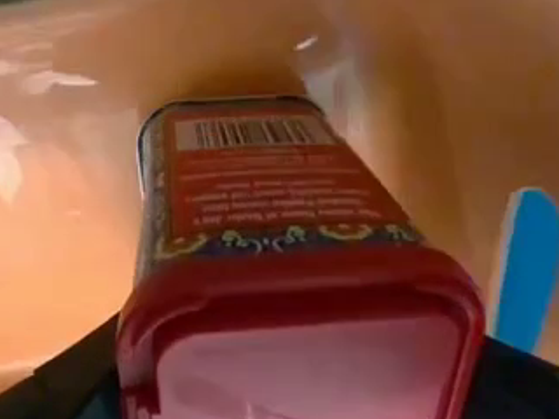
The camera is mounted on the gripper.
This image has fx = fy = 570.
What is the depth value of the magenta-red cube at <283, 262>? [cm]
6.9
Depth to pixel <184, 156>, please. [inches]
4.0
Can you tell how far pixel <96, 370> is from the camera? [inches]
3.0
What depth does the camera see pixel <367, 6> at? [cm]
13.2
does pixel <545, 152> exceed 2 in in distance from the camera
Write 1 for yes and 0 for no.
1
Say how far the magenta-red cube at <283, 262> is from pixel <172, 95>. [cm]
8.5
